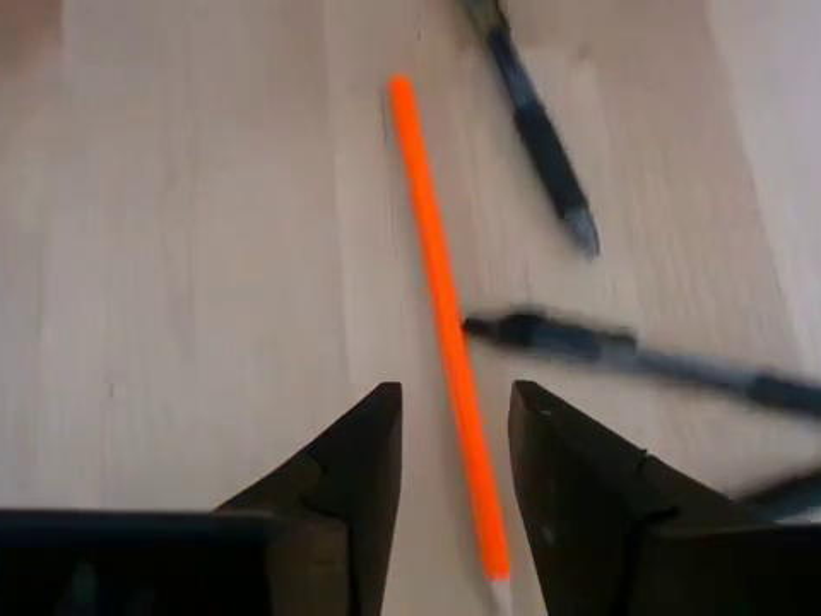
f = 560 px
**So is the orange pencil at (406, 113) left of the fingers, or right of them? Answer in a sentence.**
The side of the gripper that the orange pencil at (406, 113) is on is the left.

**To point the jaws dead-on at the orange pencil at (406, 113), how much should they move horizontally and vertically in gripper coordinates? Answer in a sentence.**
The in-plane displacement from the gripper axis to the orange pencil at (406, 113) amounts to 1.0 centimeters to the left and 5.5 centimeters up.

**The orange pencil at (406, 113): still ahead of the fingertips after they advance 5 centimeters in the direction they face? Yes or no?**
yes

